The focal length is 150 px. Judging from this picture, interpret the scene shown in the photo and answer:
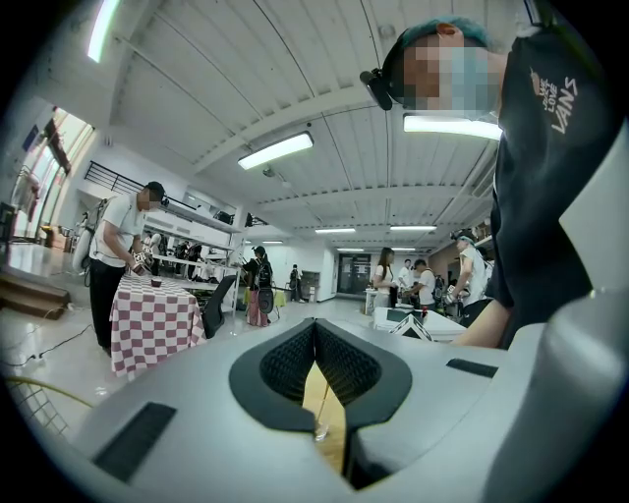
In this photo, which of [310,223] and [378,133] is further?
[310,223]

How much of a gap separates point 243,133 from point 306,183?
5.110 feet

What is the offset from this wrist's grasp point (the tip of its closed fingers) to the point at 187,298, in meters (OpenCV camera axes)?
(-1.010, 0.330, 0.806)

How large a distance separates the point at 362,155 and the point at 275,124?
4.461ft

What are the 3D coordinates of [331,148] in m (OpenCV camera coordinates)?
(0.247, -1.538, 2.009)

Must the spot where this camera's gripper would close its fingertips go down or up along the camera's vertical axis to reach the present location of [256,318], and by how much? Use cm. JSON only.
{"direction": "down", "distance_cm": 131.6}

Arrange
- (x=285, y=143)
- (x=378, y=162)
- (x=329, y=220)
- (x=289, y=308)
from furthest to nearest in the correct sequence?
(x=329, y=220)
(x=289, y=308)
(x=378, y=162)
(x=285, y=143)

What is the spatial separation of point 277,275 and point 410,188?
509.3 centimetres

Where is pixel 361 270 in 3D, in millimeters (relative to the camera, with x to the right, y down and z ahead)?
(1601, 754, 5043)

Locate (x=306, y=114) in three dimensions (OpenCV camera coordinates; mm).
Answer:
(-104, -1495, 1305)

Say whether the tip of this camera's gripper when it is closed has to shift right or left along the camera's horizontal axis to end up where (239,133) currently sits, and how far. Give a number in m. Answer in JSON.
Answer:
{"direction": "left", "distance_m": 1.091}

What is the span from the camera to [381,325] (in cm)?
91.9

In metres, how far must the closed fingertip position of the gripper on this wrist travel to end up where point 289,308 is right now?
4.457

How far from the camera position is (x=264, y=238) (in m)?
5.728

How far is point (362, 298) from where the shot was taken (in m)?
5.177

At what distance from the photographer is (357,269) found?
200.61 inches

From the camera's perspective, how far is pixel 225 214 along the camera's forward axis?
2797mm

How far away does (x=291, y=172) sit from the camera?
2647 millimetres

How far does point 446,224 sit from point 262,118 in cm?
529.4

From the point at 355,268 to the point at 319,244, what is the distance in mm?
1526

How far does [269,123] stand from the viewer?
1.487m

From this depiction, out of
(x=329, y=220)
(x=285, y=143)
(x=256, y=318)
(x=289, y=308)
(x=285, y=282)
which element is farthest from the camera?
(x=285, y=282)

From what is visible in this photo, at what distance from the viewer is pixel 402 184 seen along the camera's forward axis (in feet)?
8.318

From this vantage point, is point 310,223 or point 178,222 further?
point 178,222

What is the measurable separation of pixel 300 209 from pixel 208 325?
3.596 m

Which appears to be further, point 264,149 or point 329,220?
point 329,220

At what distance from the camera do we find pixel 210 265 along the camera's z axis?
7.779ft
